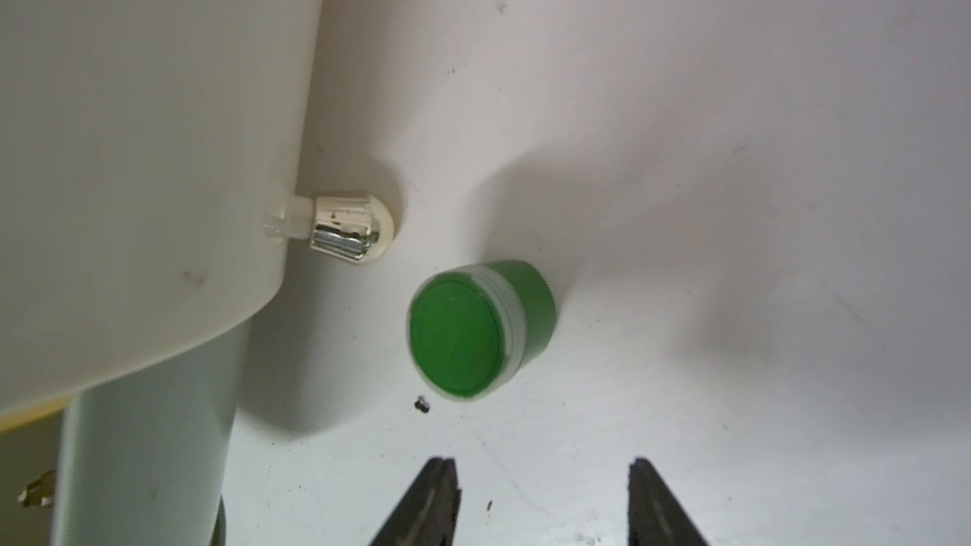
> In its own camera frame, must the tool tip rise or drop to point straight at the tiny round green-lidded paint pot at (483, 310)?
Up.
> Distance of the tiny round green-lidded paint pot from the lens? No need to be exact.
11 centimetres.
